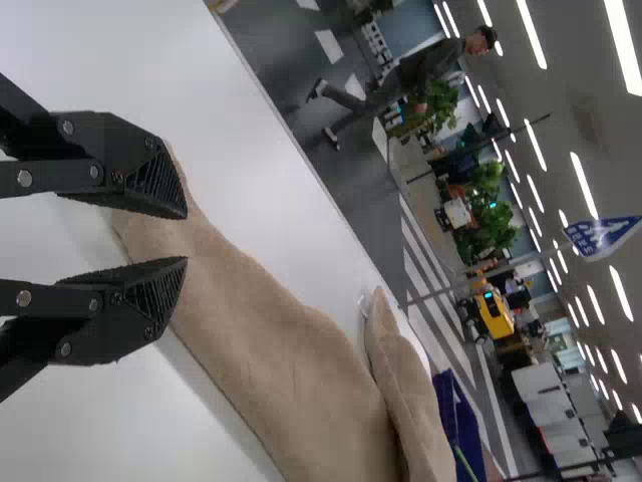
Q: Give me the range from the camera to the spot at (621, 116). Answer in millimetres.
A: 4086
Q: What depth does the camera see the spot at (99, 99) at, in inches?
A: 11.5
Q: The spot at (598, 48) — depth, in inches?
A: 154.5
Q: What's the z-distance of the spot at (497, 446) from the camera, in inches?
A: 203.1
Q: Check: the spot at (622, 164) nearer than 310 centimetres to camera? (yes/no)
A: No
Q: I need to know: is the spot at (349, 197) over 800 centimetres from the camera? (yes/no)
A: No
